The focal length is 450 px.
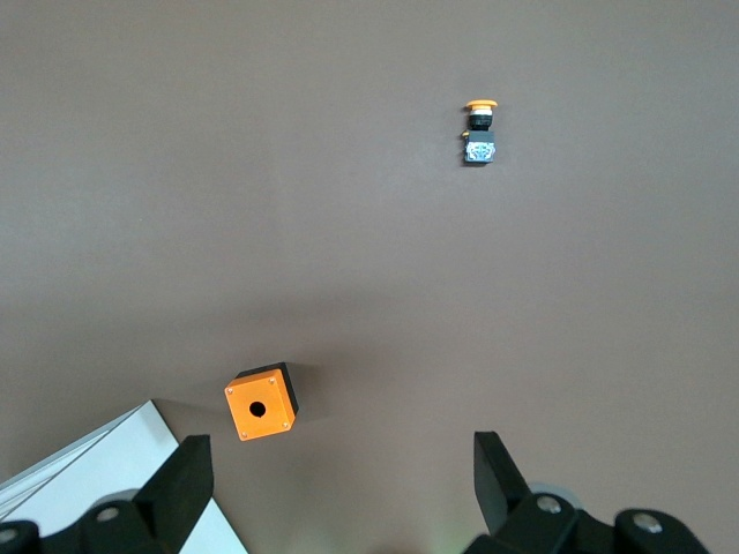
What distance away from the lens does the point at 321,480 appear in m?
0.67

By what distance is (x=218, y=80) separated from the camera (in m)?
0.60

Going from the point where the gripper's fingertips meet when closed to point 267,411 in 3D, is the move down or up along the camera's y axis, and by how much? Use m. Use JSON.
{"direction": "down", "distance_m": 0.116}

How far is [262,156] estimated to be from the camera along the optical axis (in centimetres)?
61.0

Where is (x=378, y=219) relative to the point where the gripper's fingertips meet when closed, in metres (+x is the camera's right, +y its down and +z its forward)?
(0.019, -0.141, 0.453)

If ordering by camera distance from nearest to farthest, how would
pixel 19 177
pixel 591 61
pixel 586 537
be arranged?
pixel 586 537, pixel 591 61, pixel 19 177

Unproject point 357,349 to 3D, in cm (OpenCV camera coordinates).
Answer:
(-2.1, 10.1, 64.3)

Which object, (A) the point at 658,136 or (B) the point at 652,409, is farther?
(B) the point at 652,409

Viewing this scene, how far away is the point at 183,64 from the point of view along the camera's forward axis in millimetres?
595

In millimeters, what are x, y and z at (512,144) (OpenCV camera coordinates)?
(188, -180, 599)

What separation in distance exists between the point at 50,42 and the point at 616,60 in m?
0.75

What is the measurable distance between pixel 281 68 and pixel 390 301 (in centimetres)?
34.8

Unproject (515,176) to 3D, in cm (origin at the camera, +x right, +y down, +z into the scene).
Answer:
(19.4, -13.9, 60.4)

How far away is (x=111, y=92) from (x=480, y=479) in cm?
68.0

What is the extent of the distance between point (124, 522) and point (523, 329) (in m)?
0.60

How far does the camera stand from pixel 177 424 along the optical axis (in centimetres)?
66.5

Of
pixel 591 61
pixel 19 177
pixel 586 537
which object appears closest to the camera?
pixel 586 537

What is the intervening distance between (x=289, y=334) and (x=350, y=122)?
0.31 meters

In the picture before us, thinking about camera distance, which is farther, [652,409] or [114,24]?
[652,409]

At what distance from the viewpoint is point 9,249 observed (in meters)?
0.64

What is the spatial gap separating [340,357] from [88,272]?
1.254ft

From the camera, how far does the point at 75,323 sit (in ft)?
2.13

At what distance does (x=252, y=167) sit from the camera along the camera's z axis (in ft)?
2.01

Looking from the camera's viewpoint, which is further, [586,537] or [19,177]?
[19,177]

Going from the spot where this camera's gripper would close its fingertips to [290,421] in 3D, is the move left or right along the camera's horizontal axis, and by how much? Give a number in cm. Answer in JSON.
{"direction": "left", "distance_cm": 9.9}

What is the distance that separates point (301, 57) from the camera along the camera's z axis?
0.59 metres

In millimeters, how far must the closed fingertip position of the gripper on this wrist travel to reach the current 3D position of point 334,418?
518
